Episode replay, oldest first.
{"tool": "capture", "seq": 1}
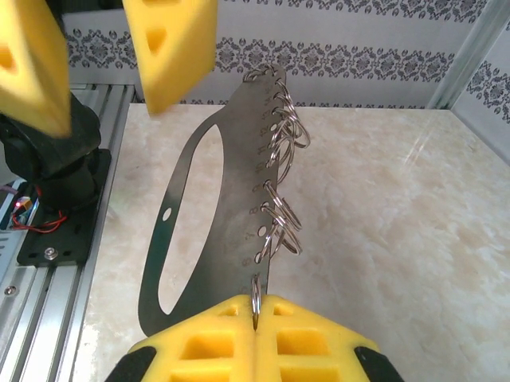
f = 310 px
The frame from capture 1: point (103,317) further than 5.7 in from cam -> yes
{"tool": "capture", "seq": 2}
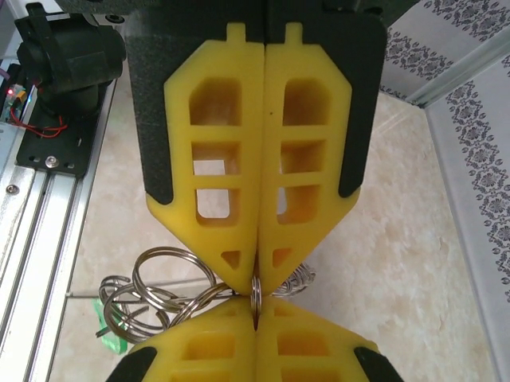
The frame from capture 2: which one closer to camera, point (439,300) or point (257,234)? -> point (257,234)
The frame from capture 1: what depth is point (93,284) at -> 13.3 in
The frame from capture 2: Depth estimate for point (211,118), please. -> 3.0 in
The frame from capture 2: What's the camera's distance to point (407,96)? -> 33.5 in
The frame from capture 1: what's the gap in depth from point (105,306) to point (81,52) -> 9.9 in
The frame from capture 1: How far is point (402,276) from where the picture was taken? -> 15.4 in
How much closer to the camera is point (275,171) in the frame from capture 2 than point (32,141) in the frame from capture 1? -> 8.8 in
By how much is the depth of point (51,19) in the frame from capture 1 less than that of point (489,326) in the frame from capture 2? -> 19.6 in
